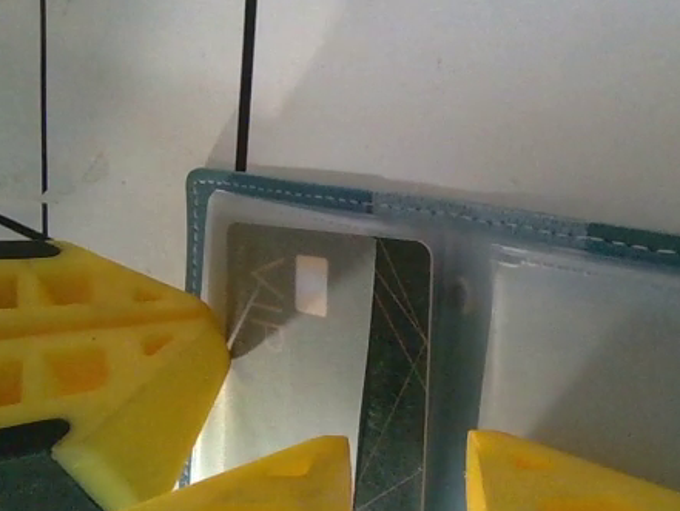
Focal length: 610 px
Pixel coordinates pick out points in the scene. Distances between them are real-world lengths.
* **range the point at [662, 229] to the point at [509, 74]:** 34 mm
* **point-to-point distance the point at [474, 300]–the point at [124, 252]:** 118 mm
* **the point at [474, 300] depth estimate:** 100 mm
